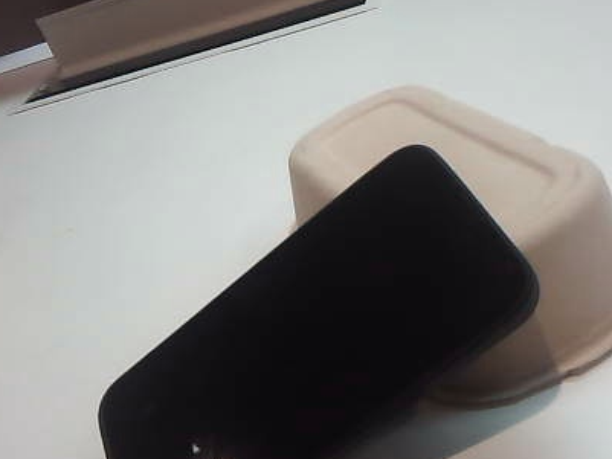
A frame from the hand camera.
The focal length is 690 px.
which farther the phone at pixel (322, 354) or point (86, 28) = point (86, 28)
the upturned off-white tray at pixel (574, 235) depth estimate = 24cm
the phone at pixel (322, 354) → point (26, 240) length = 33cm
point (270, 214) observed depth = 40cm
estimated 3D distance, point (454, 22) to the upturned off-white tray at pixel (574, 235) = 35cm
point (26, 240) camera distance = 49cm
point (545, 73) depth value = 42cm
